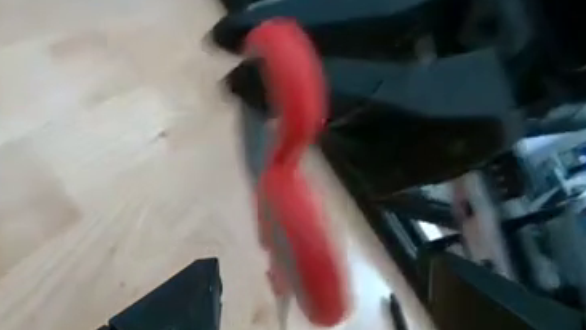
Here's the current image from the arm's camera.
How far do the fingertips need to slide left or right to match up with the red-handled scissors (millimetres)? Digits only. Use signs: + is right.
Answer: -3
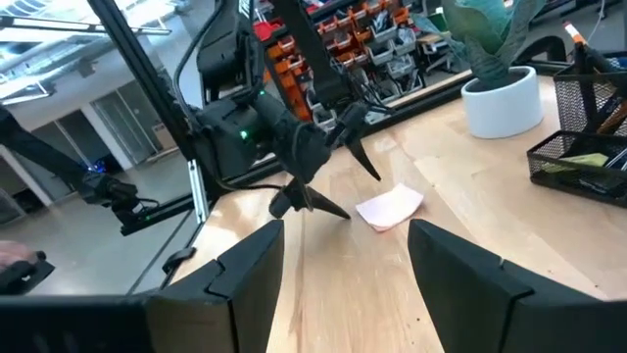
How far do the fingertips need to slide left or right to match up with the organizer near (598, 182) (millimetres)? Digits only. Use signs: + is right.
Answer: 248
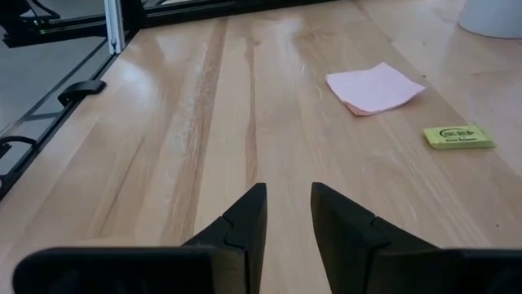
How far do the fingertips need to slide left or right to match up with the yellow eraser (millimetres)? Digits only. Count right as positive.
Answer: 156
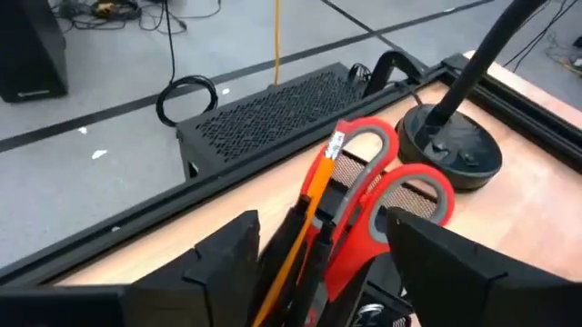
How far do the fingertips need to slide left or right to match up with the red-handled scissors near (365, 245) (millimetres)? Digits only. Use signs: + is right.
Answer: 23
